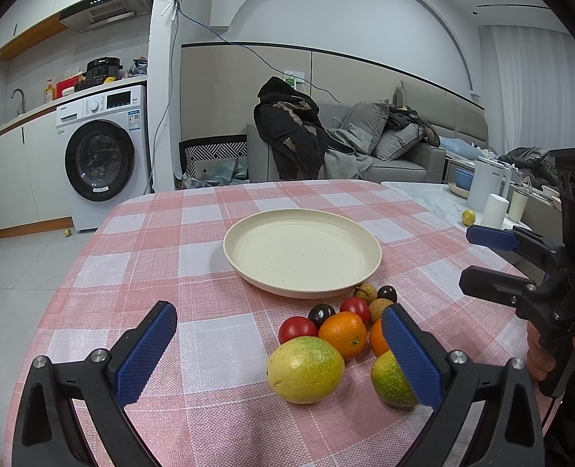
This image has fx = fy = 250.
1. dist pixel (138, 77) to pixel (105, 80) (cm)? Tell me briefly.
Roughly 36.7 cm in a straight line.
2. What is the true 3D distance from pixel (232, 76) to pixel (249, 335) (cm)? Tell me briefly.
Best guess: 192.0 cm.
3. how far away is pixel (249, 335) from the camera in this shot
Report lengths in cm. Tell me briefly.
Somewhere near 20.2 cm.
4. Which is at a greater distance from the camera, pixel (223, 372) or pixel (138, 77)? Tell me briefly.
Pixel (138, 77).
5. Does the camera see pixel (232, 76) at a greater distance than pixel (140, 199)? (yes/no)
Yes
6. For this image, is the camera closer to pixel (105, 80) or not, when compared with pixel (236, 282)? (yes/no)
No
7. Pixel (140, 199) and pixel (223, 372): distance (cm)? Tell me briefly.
roughly 46.8 cm
